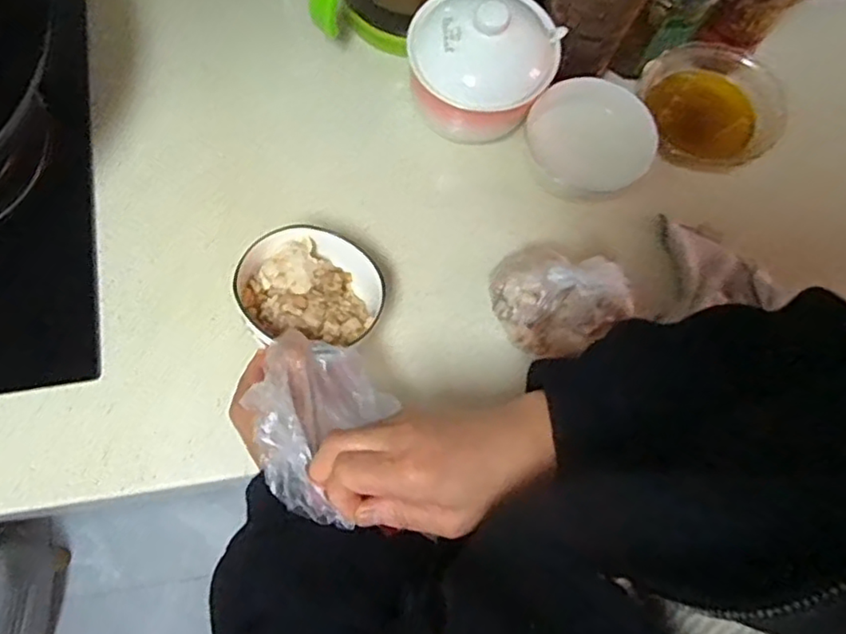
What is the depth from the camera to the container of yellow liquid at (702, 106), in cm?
58.1
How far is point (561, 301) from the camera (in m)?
0.463
